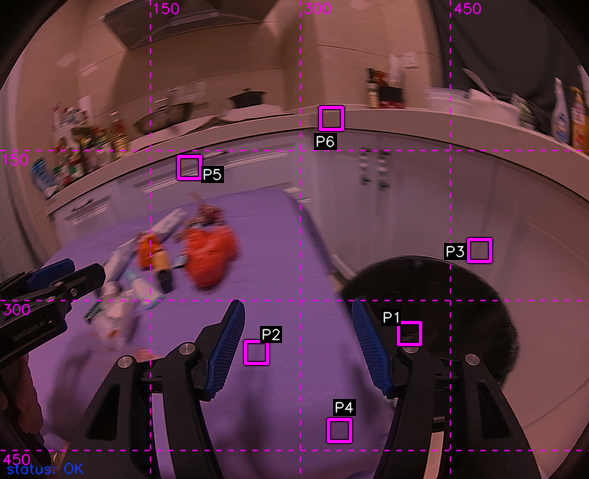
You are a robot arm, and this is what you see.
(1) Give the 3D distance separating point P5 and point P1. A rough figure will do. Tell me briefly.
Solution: Around 86 centimeters.
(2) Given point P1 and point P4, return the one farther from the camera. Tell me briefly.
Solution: Farther: point P1
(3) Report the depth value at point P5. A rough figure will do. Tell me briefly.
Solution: Close to 74 centimeters.
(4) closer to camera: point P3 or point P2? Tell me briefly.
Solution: Point P2, I think.
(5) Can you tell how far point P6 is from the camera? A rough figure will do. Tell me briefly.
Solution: The depth is 68 centimeters.
